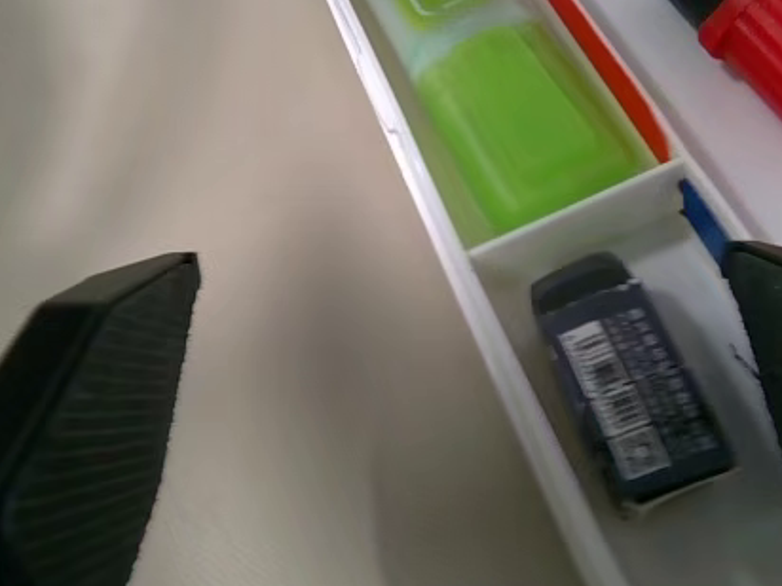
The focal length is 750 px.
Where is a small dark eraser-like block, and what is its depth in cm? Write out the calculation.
Pixel: (633, 389)
Edges: (570, 263), (680, 490)
Size in the image = sqrt((680 - 570)^2 + (490 - 263)^2) = 252 px
Real size: about 3.7 cm
Distance = focal length * real size / size in the image = 750 * 3.7 / 252 = 11.0 cm
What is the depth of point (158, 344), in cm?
8.4
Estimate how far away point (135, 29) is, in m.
0.187
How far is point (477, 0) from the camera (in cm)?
14.2
